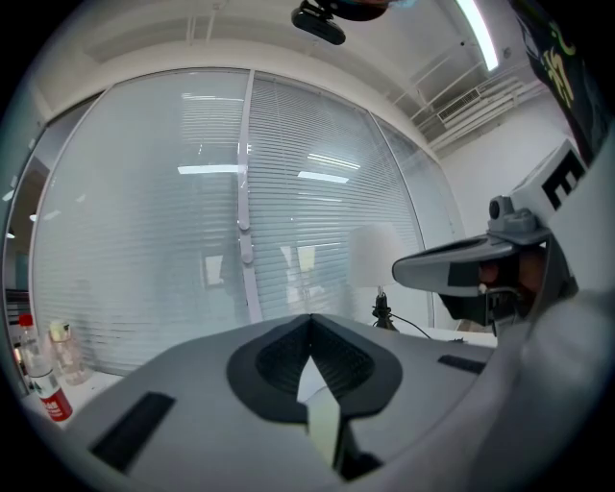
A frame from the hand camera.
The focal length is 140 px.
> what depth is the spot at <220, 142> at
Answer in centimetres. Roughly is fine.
About 44 cm from the camera.
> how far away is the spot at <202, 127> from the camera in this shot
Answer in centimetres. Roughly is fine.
Its depth is about 42 cm.
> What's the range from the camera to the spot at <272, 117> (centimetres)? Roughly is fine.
Approximately 58 cm.
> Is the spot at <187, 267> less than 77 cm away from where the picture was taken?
yes
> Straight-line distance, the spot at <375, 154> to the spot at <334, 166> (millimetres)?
approx 458 mm
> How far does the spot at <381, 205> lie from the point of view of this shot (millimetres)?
Somewhere near 704 mm.
